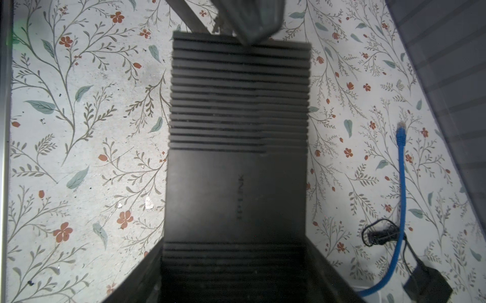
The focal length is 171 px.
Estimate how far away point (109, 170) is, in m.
0.22
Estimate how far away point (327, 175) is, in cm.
27.8
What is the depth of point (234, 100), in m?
0.08
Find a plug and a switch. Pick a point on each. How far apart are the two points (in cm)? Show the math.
Plug: pixel (400, 129), depth ≈ 32.1 cm
Switch: pixel (236, 126), depth ≈ 7.7 cm
Difference across the image ≈ 31.4 cm
Depth difference = 32.1 − 7.7 = 24.4 cm
Distance = √(difference across the image² + depth difference²) = √(31.4² + 24.4²) = 39.8 cm
